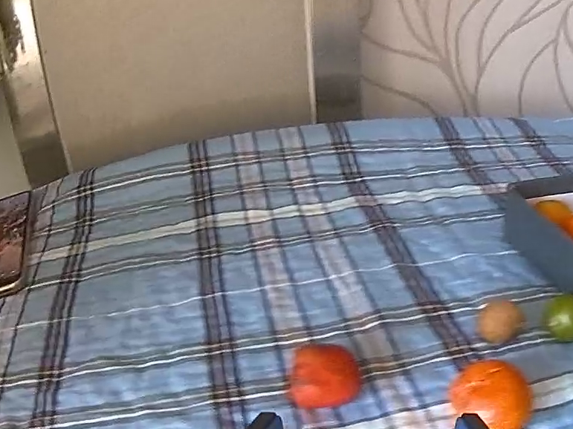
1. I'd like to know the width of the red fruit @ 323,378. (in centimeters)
3.3 cm
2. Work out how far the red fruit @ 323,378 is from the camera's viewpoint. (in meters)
0.257 m
